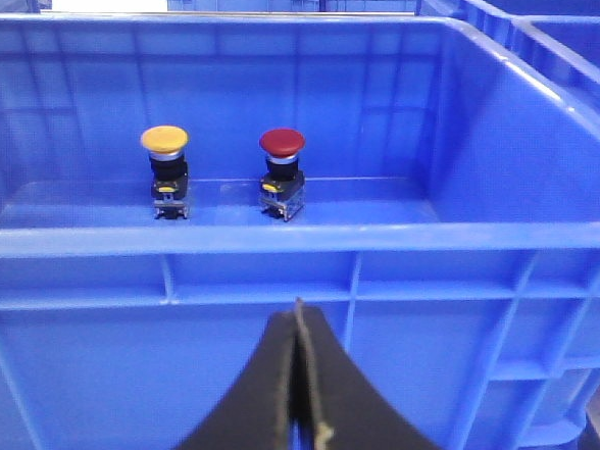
1. Looking at this photo, what's the depth of the red button at (x=281, y=142)? I need it in mm. Roughly is fine. Digits only.
425
2. Looking at this photo, what's the depth of the yellow button at (x=164, y=140)? I need it in mm. Roughly is fine. Digits only.
418
3. Looking at this photo, what's the depth of pixel (x=303, y=37)? I need it in mm. Roughly is fine. Digits only.
435
4. Looking at this photo, what's the depth of pixel (x=509, y=101)? I need it in mm. Roughly is fine. Digits only.
342
5. Looking at this photo, what's the depth of pixel (x=513, y=301)? I need it in mm. Roughly is fine. Digits only.
200
6. Looking at this photo, what's the depth of pixel (x=328, y=343)? I need it in mm. Roughly is fine. Digits only.
95
